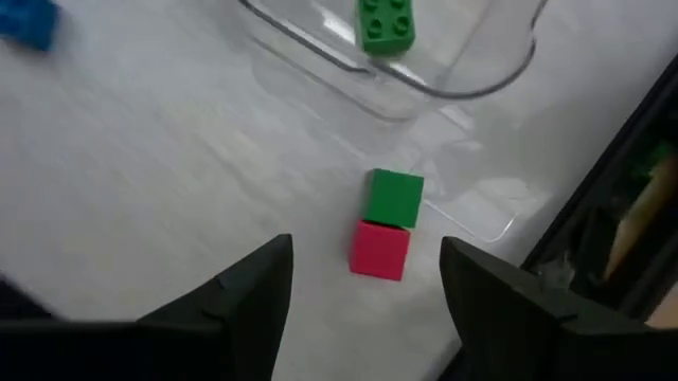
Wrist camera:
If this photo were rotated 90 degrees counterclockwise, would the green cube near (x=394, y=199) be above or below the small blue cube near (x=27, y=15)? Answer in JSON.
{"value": "above"}

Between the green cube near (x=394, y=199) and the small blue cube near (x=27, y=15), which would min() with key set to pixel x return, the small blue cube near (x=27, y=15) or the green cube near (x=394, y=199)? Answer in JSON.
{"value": "the small blue cube"}

